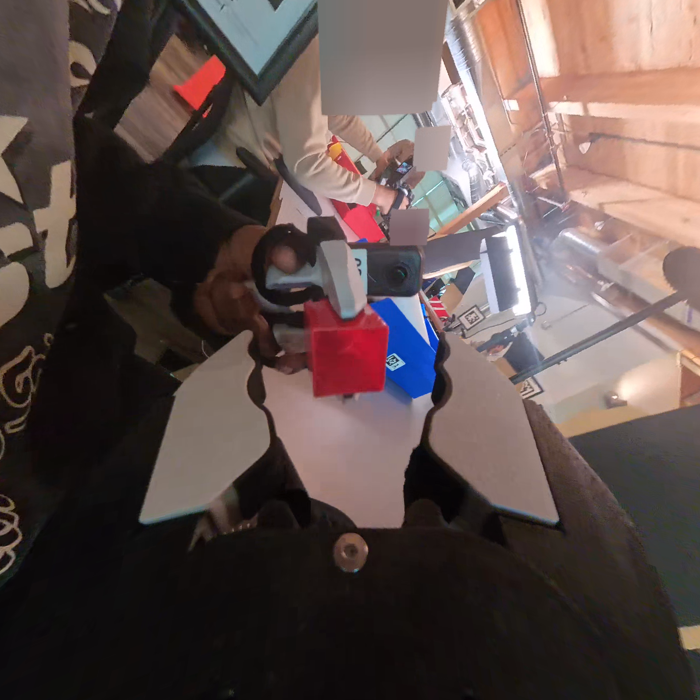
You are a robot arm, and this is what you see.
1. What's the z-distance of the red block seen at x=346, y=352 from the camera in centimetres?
about 12.0 centimetres
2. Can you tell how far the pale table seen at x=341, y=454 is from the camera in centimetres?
about 30.4 centimetres
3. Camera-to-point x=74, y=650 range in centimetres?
about 4.2 centimetres
